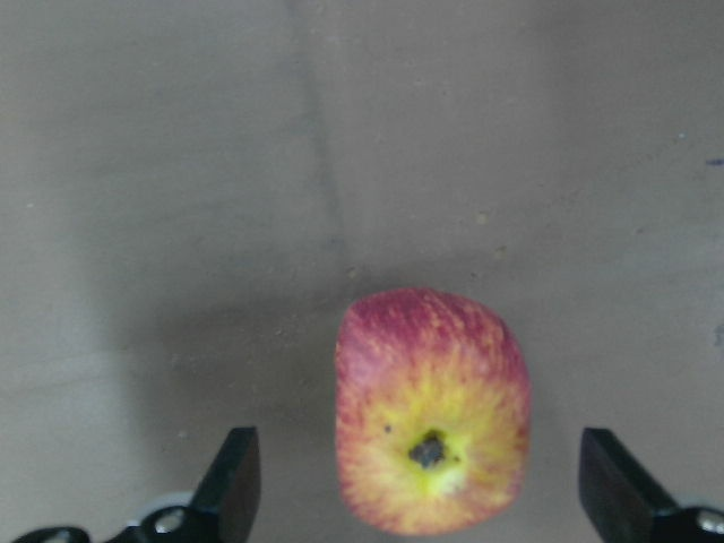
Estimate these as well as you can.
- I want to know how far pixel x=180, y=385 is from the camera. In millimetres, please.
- I'd say 244 millimeters.
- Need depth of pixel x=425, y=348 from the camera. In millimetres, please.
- Around 182 millimeters.
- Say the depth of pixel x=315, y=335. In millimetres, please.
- Depth: 241 millimeters.
